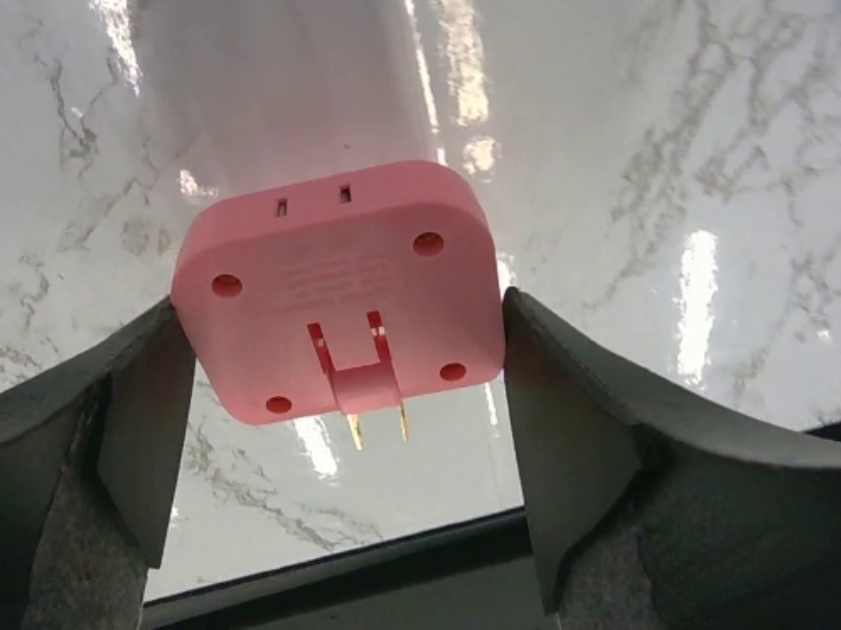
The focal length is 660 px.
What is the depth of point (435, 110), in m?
0.167
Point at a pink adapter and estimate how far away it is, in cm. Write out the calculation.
Pixel: (341, 292)
Endpoints: (186, 329), (494, 263)
Size in pixels = sqrt((494 - 186)^2 + (329 - 263)^2) = 315 px
True size: about 6.3 cm
Distance from the camera = focal length * true size / size in pixels = 660 * 6.3 / 315 = 13.2 cm
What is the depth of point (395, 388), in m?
0.143
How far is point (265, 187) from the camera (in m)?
0.173
